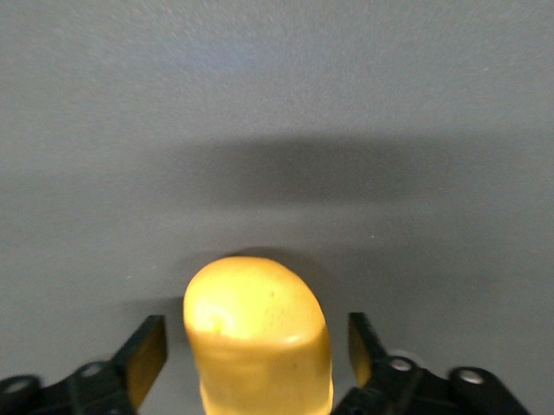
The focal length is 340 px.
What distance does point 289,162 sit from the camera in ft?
0.474

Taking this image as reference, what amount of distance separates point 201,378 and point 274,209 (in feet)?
0.252

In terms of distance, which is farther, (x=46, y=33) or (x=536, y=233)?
(x=536, y=233)

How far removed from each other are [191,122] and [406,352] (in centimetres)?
15.9

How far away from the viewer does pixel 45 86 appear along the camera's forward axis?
133 mm

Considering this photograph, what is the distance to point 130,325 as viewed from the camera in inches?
6.70

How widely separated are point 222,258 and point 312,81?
0.083m

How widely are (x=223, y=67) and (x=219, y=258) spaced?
0.084m

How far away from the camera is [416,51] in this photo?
5.16 inches

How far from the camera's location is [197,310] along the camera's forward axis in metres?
0.127

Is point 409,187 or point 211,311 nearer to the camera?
point 211,311

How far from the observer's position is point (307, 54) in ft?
0.429

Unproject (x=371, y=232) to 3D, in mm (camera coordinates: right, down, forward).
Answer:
(43, 10, 156)

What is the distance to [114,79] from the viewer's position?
0.435ft

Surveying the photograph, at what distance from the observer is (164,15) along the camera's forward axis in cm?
12.5

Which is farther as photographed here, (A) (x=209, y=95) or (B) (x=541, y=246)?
(B) (x=541, y=246)

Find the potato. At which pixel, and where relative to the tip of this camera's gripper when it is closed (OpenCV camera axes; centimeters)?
(258, 333), offset (0.3, -1.8, -4.3)

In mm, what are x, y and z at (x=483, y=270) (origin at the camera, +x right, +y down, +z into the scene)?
(100, 29, 164)
